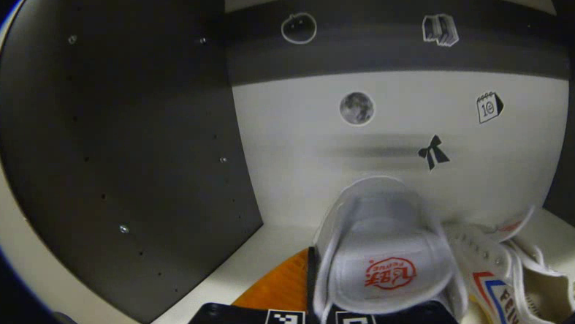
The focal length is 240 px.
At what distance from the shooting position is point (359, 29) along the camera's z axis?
0.670 ft

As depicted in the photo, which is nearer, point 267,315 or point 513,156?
point 267,315

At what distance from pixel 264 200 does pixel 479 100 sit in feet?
1.075

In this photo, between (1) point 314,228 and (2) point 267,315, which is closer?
(2) point 267,315

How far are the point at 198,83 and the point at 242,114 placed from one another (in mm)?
81

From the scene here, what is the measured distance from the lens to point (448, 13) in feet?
0.527

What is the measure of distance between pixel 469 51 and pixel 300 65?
198 mm

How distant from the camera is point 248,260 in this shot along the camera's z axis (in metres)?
0.273

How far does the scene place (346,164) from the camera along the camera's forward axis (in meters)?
0.278

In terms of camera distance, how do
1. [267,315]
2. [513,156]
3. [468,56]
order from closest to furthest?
[267,315], [468,56], [513,156]

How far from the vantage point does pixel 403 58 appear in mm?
204

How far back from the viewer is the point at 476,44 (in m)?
0.165

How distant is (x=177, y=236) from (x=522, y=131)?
1.387ft

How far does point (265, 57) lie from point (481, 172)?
321 millimetres

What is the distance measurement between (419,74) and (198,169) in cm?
26.2

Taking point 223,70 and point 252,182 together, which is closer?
point 223,70

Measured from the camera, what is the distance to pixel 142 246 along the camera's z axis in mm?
151

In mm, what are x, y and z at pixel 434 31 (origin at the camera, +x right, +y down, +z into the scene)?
(152, -162, 177)

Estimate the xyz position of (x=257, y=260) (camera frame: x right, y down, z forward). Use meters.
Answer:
(-0.042, 0.140, 0.271)

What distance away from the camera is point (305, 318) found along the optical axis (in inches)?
2.80

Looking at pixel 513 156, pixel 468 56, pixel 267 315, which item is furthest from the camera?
pixel 513 156

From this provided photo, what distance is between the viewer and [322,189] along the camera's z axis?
0.997ft

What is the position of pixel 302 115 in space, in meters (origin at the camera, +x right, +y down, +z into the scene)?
(0.017, -0.061, 0.267)
